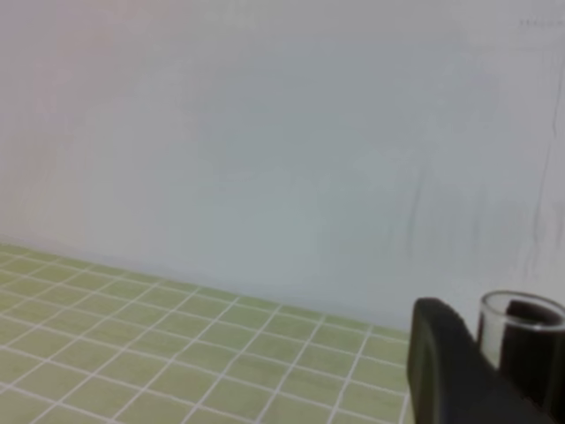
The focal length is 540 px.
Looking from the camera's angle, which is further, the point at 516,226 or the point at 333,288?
the point at 333,288

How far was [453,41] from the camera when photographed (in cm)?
44.6

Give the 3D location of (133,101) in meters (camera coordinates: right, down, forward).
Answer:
(-0.148, -0.133, 0.573)

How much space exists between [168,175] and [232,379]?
0.244 meters

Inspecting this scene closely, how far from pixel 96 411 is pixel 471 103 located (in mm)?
386

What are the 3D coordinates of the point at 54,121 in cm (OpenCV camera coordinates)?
(-25.1, -12.1, 62.0)

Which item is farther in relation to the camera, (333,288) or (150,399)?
(333,288)

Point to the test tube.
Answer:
(520,339)

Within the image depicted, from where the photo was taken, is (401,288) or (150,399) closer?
(150,399)

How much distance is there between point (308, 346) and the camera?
0.502 meters

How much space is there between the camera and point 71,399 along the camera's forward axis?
41.2 cm

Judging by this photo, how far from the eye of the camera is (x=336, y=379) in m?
0.454

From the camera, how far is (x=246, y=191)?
1.829ft

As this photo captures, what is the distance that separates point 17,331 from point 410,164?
391mm

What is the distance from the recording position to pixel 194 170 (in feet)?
1.877

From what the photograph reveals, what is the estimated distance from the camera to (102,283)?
1.972 ft

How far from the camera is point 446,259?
1.651ft

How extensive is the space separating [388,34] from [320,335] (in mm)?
282
